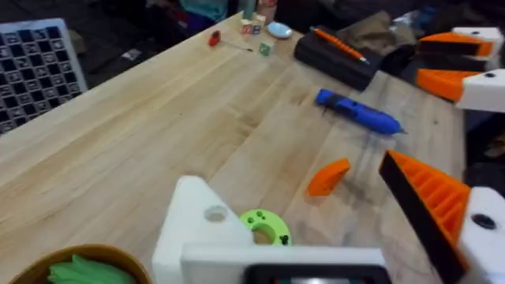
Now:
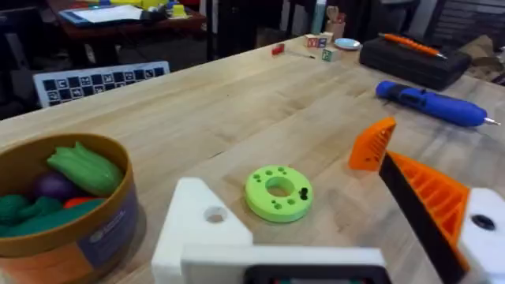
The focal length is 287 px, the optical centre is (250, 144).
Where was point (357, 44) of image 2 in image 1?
[289, 32]
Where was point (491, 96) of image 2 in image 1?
[397, 95]
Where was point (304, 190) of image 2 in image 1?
[285, 237]
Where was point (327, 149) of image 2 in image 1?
[287, 175]
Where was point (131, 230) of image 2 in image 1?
out of view
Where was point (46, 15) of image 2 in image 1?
out of view
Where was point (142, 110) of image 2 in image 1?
[90, 147]
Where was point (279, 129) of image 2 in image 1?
[243, 157]
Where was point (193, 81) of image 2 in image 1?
[136, 95]
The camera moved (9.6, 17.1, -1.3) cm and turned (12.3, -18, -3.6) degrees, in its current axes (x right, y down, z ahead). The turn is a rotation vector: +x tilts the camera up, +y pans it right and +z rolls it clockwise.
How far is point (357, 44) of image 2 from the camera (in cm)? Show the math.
Match in image 1: (289, 32)
Lens distortion: small
Corrected for the turn = (289, 32) rotated by (-12.3, 18, 3.6) degrees = (389, 97)
Disparity in y = 97 - 44 = 53 px
Pixels from centre = 97 - 144 = -47 px
Depth = (focal length * move down - pixels from centre * move ahead) / disparity = (287 * 17.1 - (-47) * (-1.3)) / 53 = (4907.7 - 61.1) / 53 = 4846.6 / 53 = 91.4 cm
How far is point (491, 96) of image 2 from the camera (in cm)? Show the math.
Match in image 1: (397, 95)
Lens distortion: small
Corrected for the turn = (397, 95) rotated by (-12.3, 18, 3.6) degrees = (537, 168)
Disparity in y = 168 - 96 = 72 px
Pixels from centre = 168 - 144 = 24 px
Depth = (focal length * move down - pixels from centre * move ahead) / disparity = (287 * 17.1 - 24 * (-1.3)) / 72 = (4907.7 - (-31.2)) / 72 = 4938.9 / 72 = 68.6 cm
